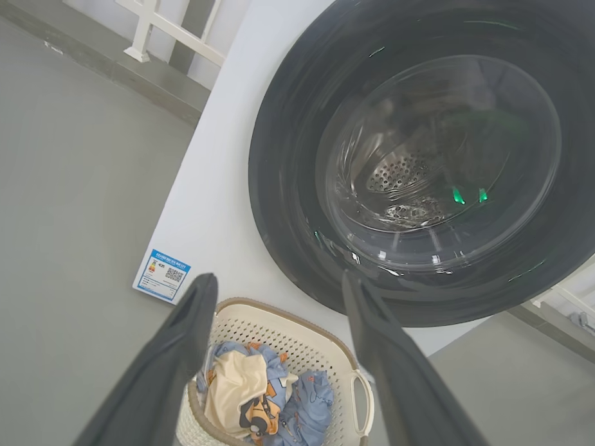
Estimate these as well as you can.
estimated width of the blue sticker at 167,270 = 65 mm.
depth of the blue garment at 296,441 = 489 mm.
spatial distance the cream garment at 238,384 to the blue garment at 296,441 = 124 mm.
